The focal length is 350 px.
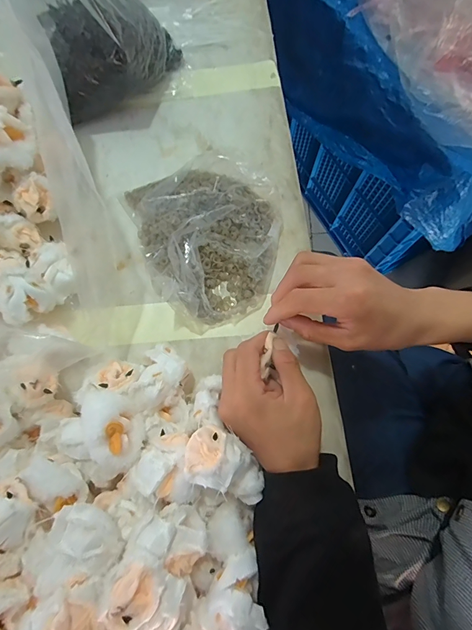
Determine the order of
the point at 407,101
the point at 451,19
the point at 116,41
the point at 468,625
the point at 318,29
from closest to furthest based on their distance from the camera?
1. the point at 468,625
2. the point at 116,41
3. the point at 451,19
4. the point at 407,101
5. the point at 318,29

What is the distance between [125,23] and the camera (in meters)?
0.377

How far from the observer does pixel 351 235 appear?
1.059m

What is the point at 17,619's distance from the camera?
0.832ft

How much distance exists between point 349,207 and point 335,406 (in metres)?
0.789

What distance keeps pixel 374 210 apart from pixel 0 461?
0.927 meters

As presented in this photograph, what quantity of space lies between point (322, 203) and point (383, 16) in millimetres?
492

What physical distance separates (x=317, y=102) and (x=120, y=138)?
0.619 meters

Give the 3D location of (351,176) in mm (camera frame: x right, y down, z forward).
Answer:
(303, -360, 925)

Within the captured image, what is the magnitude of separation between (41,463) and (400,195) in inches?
30.11

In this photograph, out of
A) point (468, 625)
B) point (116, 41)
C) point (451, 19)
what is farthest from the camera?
point (451, 19)

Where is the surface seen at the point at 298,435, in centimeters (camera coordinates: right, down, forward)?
(5.0, 9.8, 28.7)

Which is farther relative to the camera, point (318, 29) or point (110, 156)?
point (318, 29)

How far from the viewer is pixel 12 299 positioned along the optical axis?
1.067 feet

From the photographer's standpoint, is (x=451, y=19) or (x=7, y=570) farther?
(x=451, y=19)

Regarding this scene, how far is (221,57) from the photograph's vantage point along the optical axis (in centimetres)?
46.9

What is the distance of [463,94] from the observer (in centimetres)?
62.2

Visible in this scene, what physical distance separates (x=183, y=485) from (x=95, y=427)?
0.288ft

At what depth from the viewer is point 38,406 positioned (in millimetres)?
325

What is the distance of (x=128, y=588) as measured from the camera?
0.780 ft

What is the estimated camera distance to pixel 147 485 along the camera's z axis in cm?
28.8

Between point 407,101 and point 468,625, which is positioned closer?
point 468,625

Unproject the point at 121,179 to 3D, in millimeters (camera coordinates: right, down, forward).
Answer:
(-139, -164, 432)
